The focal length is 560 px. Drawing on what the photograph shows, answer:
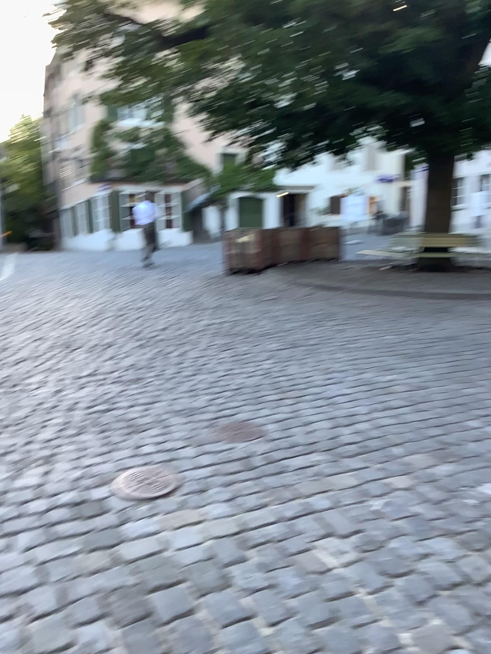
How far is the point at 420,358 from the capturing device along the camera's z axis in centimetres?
490

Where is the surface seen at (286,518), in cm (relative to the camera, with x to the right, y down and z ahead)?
(17, 82, 239)

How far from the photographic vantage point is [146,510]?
2468 millimetres

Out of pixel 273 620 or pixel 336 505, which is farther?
pixel 336 505

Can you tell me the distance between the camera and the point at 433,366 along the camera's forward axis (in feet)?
15.3

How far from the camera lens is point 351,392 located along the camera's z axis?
403cm

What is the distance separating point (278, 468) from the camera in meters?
2.87

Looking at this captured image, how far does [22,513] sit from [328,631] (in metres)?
1.42

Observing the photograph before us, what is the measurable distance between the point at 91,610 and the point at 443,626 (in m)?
1.13

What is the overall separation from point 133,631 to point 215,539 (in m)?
0.56

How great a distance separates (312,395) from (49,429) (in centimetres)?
177

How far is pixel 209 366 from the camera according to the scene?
4.81m

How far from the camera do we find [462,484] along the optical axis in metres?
2.65

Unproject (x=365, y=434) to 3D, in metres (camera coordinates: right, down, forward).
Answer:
(0.70, 0.63, 3.28)

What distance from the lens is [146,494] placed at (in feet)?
8.52

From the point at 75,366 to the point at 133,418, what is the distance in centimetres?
146

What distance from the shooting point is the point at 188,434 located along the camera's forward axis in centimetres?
334

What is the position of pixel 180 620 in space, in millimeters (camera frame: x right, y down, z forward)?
(-205, 937, 1792)

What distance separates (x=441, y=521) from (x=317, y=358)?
2.65 m
